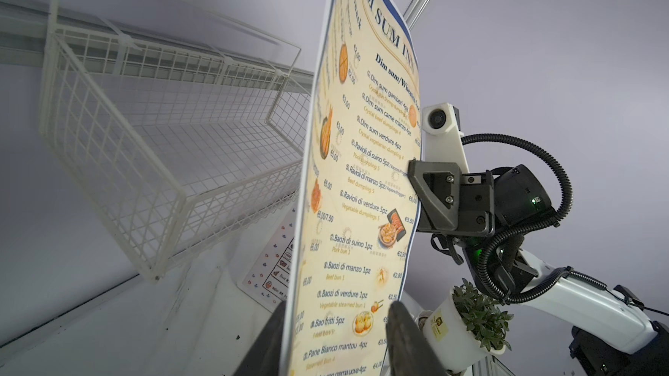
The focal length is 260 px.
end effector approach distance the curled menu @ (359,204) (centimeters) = 8.6
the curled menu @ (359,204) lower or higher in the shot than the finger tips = higher
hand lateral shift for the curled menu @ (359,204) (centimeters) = 1.0 right
